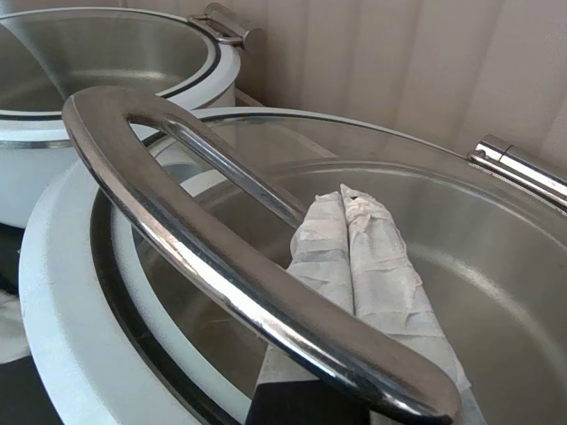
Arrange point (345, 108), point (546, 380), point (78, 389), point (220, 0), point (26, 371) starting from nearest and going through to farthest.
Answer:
point (78, 389) < point (546, 380) < point (26, 371) < point (345, 108) < point (220, 0)

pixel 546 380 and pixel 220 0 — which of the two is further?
pixel 220 0

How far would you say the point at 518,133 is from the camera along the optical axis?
1.285 ft

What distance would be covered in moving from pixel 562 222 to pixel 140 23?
1.832 feet

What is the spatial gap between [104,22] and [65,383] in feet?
1.962

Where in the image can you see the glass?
(522,310)

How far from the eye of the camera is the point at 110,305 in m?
0.143

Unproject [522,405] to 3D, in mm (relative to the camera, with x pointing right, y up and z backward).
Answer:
(146, -119, -261)

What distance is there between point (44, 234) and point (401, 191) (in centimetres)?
26.5

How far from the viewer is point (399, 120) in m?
0.487

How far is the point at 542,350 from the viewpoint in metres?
0.280

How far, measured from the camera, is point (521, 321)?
0.995ft

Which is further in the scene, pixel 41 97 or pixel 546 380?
pixel 41 97

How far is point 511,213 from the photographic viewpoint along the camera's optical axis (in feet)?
1.058

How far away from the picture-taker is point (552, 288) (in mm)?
293

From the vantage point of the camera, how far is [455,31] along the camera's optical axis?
0.408m

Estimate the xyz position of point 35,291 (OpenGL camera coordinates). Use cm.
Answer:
(-8.0, -2.6, -14.8)

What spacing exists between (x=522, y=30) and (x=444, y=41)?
7.3cm
